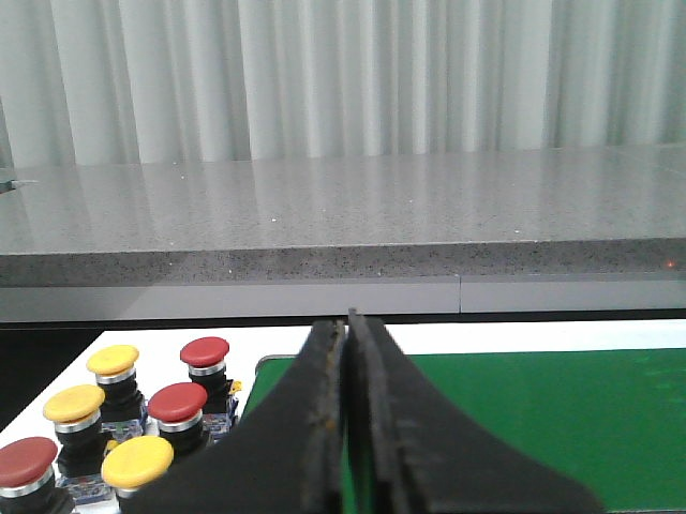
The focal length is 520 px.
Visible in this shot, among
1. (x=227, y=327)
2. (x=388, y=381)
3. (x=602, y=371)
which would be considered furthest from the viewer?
(x=227, y=327)

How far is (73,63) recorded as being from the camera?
3.533 feet

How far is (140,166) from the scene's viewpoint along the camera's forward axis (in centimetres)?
113.1

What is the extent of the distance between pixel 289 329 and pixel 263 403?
0.52 metres

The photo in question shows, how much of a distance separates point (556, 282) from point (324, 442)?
556 millimetres

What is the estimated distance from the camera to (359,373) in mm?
106

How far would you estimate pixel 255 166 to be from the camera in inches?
42.23

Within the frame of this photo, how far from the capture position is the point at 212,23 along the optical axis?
105.8 centimetres

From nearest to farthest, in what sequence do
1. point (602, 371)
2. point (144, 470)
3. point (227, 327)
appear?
point (144, 470) < point (602, 371) < point (227, 327)

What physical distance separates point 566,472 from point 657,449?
5.6 centimetres

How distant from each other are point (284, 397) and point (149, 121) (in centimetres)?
113.2

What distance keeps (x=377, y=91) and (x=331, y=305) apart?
1.995 ft

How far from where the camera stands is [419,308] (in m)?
0.60

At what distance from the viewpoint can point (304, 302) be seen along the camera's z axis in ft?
1.97

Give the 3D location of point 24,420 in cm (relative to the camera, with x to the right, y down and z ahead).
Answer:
(-28.0, 16.4, 46.3)

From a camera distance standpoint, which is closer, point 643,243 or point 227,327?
point 643,243

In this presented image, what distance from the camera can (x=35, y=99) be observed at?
1.11 meters

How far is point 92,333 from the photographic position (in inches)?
24.57

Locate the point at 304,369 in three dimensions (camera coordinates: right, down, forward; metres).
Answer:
(-0.007, 0.025, 0.097)

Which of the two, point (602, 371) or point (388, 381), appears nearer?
point (388, 381)

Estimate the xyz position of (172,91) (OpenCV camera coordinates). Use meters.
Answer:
(-0.360, -0.297, 1.107)

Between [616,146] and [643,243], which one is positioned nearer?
[643,243]

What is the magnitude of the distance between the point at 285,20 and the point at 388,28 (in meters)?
0.20
